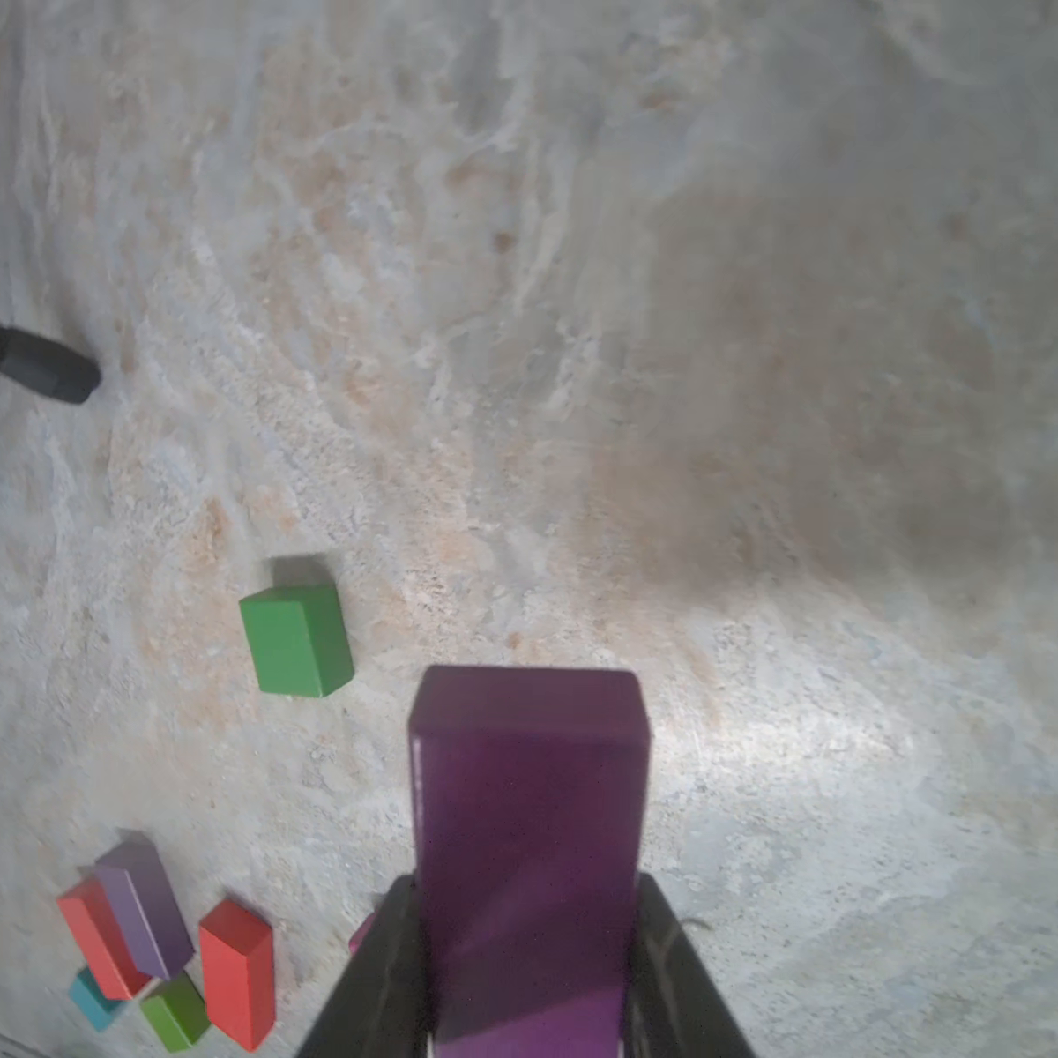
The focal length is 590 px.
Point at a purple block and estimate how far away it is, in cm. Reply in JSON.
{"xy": [528, 777], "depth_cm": 7.5}
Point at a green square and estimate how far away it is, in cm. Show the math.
Pixel: (293, 642)
Endpoints: (250, 652), (346, 632)
Apparent size = √((346 − 250)² + (652 − 632)²) = 98 px
Physical size ≈ 3.4 cm
Distance = focal length × physical size ÷ apparent size = 590 × 3.4 ÷ 98 = 20.5 cm
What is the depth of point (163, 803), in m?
0.286
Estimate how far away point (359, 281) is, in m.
0.165
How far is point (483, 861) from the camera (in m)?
0.079
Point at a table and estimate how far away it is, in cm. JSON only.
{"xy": [980, 458], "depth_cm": 11.3}
